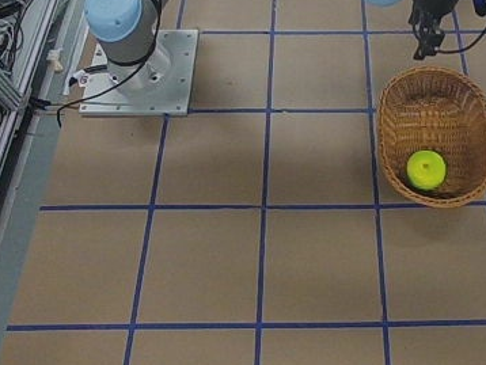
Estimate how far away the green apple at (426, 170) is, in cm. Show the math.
Endpoints: (407, 170), (445, 170)
Real size ≈ 7.7 cm
Size in pixels = 445 − 407 = 38 px
Focal length ≈ 500 px
Depth = focal length × real size / size in pixels = 500 × 7.7 / 38 = 101.3 cm
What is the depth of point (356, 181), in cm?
109.3
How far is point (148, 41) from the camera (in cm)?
110.6
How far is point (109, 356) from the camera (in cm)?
92.1
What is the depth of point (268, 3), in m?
1.349
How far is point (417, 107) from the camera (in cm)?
116.4
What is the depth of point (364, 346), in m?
0.927
